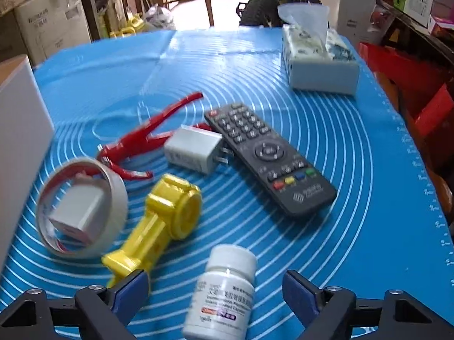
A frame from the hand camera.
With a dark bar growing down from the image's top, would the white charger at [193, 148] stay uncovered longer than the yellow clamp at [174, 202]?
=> no
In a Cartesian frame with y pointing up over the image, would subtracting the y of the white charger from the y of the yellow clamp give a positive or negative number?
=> negative
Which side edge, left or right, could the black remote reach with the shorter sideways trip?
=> right
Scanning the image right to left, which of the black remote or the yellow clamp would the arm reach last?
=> the yellow clamp
